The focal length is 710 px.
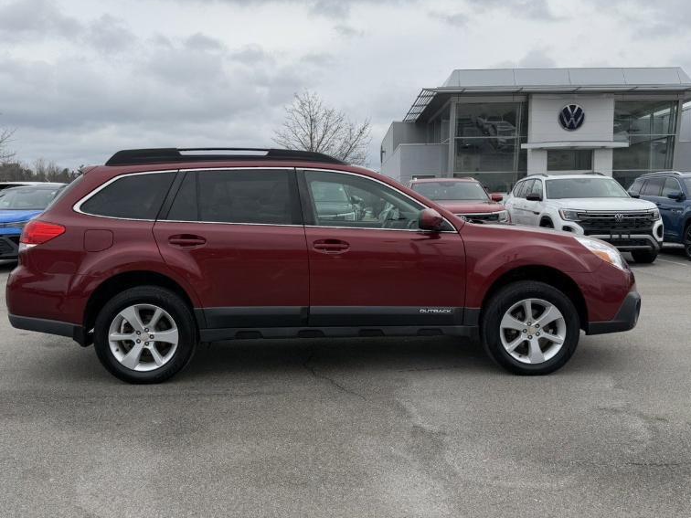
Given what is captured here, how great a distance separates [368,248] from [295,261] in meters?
0.56

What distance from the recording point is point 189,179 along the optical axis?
5.47 meters

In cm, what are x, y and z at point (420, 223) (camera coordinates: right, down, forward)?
(57, -27, 536)

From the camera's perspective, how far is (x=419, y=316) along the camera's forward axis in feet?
17.9

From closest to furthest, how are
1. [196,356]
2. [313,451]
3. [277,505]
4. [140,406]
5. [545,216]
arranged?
[277,505] < [313,451] < [140,406] < [196,356] < [545,216]

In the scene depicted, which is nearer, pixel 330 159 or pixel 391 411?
pixel 391 411

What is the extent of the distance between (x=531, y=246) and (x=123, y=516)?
11.6ft

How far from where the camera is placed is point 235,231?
210 inches

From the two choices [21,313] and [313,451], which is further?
[21,313]

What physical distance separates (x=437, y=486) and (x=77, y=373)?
348cm

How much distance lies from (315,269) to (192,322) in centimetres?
101

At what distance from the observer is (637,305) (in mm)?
5650

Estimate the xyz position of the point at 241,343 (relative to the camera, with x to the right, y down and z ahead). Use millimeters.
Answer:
(-995, 806, 6848)

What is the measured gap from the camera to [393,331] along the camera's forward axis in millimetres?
5487

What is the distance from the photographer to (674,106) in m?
35.0

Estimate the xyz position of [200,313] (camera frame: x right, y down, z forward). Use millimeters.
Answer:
(-1081, 409, 5326)

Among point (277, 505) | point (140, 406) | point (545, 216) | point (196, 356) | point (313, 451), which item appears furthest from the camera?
point (545, 216)

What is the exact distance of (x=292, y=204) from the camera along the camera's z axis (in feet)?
17.9

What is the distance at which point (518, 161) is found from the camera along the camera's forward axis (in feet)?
117

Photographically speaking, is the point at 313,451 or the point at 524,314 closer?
the point at 313,451

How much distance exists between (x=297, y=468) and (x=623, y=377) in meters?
2.94

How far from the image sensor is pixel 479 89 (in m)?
33.6

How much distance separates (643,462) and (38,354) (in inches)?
203
